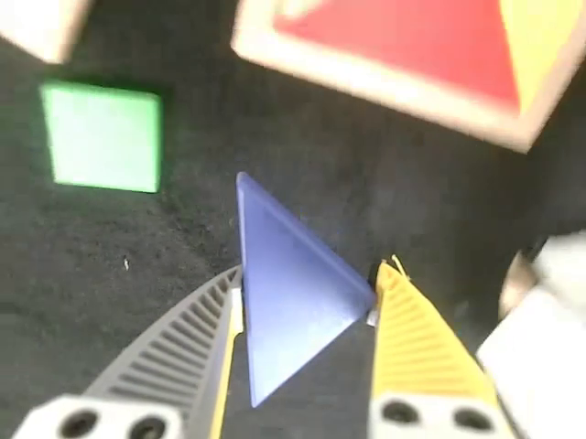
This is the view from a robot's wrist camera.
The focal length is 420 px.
The depth of the pale wooden block at (41, 27) is 131 millimeters.
Straight-line distance, point (232, 320) to the violet triangle at (294, 301): 20 millimeters.
Relative to the camera, point (72, 331) is deeper than the violet triangle at (294, 301) by 82 millimeters.
